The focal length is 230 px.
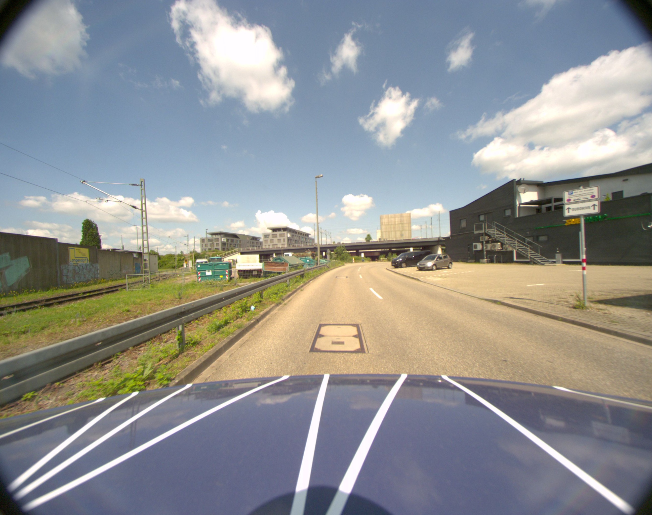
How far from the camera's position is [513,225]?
24046 millimetres

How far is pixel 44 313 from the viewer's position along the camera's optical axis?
8.65 meters

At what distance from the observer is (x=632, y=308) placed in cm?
630

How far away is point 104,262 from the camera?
2444 cm

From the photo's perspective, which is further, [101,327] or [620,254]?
[620,254]

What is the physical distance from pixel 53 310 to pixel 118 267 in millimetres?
23063

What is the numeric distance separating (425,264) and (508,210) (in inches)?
478

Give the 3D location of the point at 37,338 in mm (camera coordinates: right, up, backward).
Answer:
(-7573, -2060, -5992)

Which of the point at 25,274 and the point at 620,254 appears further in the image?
the point at 620,254

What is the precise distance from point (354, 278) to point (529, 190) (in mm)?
21331

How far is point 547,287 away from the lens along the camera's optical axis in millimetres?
10471

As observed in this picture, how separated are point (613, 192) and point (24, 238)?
4417 centimetres

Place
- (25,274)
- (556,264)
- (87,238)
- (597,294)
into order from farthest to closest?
(87,238) > (556,264) > (25,274) > (597,294)

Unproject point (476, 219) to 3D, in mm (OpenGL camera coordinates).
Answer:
(18564, 5066, -28461)

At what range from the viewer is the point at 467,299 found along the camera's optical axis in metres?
9.08

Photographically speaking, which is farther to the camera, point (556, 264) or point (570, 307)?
point (556, 264)

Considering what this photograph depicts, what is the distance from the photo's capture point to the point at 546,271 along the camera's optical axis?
1757 centimetres

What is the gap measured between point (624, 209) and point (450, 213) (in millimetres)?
16860

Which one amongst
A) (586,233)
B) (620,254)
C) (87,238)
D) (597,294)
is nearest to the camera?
(597,294)

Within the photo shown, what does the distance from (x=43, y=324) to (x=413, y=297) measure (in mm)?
12516

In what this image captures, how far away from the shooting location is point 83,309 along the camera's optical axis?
9.46m

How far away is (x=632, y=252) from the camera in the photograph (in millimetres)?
15944

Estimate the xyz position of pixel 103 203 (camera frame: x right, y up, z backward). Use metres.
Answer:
(-14.44, 3.67, -14.77)
